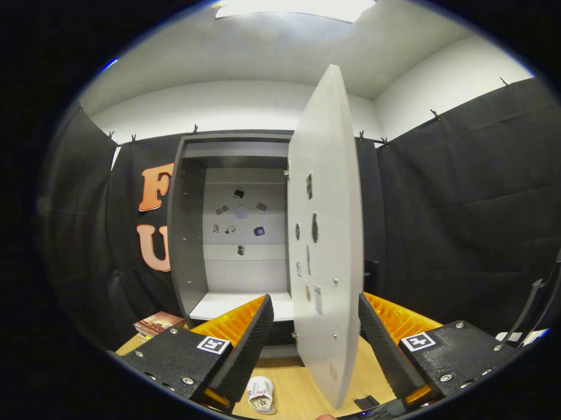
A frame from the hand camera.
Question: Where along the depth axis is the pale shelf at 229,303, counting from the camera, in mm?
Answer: 587

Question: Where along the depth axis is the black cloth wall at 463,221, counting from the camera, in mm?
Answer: 602

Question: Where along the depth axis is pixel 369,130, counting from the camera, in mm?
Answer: 1592

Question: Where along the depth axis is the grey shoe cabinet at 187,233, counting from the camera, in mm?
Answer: 582

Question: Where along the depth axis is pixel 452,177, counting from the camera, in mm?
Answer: 670

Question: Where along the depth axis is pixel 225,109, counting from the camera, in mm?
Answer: 1317

